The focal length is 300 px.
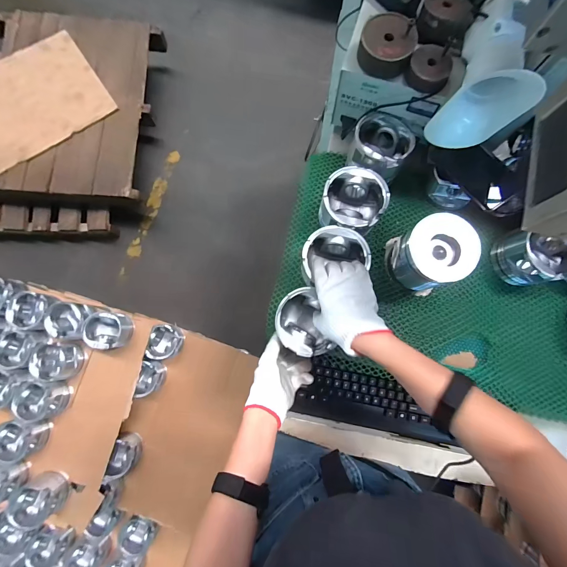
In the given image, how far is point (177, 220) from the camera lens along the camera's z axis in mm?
1549

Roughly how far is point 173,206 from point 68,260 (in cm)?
52.4

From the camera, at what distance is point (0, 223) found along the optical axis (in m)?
1.342

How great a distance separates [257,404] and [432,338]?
1.172 ft

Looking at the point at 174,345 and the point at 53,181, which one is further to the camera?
the point at 53,181

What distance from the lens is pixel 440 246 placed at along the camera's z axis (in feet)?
1.583

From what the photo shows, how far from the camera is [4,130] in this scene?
1.262m

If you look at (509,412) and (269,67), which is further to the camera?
(269,67)

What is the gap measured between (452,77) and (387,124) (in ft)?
0.403

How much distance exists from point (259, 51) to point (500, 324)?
188.3 cm

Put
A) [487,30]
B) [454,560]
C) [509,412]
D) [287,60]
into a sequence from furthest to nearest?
[287,60] → [487,30] → [509,412] → [454,560]

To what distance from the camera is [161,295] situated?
1.546m

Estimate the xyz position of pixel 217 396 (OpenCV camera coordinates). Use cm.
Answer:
(-24.4, 42.2, 112.2)

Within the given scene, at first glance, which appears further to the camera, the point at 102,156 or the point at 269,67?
the point at 269,67

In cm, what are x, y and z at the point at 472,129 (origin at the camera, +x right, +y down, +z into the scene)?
(33.4, -27.1, 52.2)

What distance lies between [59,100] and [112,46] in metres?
0.345

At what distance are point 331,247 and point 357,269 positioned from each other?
0.082 meters

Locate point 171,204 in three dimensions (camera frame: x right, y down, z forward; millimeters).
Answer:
(-557, -395, 1514)

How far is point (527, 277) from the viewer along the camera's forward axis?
552mm

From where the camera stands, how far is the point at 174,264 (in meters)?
1.576

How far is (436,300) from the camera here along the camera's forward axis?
1.884 ft

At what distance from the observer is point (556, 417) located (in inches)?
21.92

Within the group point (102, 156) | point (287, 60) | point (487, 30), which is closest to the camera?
point (487, 30)
